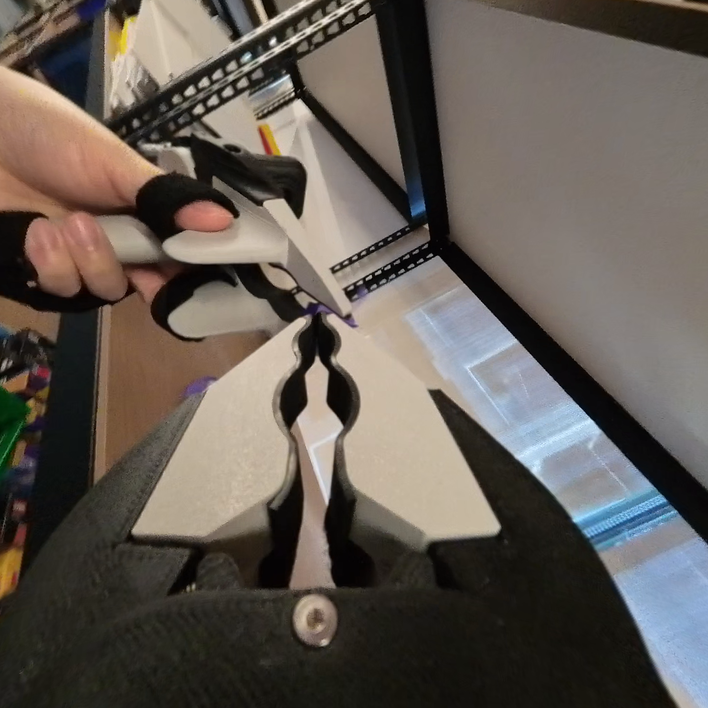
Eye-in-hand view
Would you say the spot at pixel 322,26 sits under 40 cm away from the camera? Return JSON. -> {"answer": false}
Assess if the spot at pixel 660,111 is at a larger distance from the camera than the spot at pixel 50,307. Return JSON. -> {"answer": true}
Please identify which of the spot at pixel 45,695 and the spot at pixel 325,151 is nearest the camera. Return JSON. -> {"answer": "spot at pixel 45,695"}
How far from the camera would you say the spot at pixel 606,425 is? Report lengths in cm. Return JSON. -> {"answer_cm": 75.7}
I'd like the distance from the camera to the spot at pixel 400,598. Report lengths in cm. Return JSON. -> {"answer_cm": 5.3}
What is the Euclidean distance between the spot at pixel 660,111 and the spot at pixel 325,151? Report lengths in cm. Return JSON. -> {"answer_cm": 140.7}
